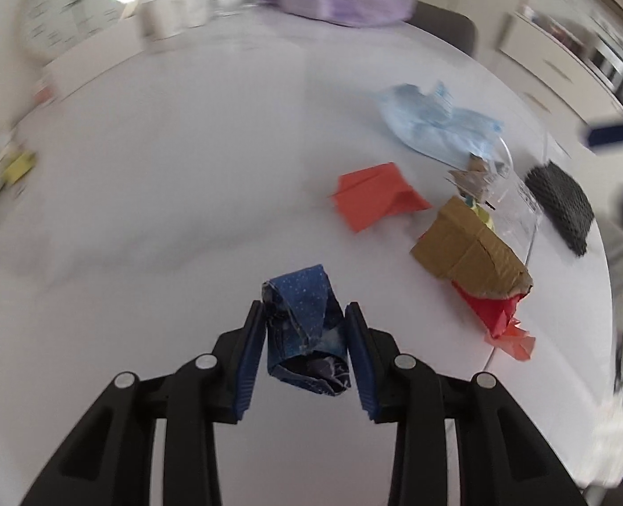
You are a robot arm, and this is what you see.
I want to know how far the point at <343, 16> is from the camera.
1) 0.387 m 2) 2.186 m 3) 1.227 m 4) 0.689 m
1)
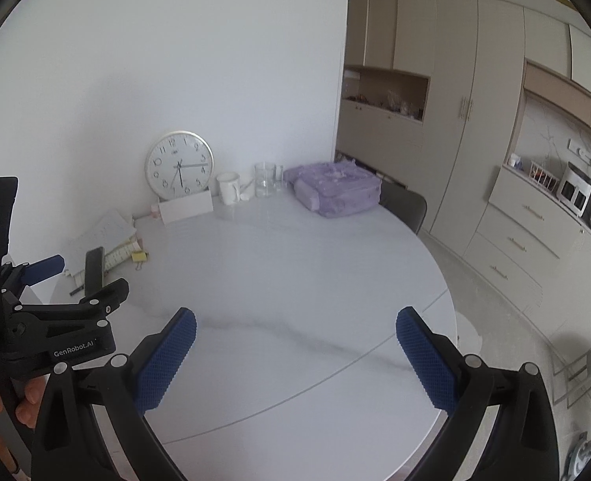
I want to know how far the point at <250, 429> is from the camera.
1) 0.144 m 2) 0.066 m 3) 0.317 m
3)
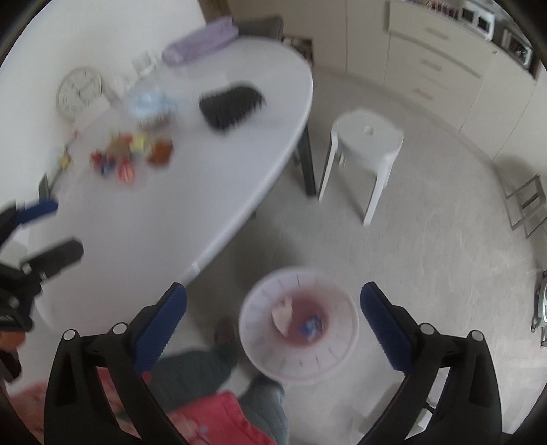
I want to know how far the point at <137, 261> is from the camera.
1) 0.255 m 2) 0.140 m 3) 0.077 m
1)
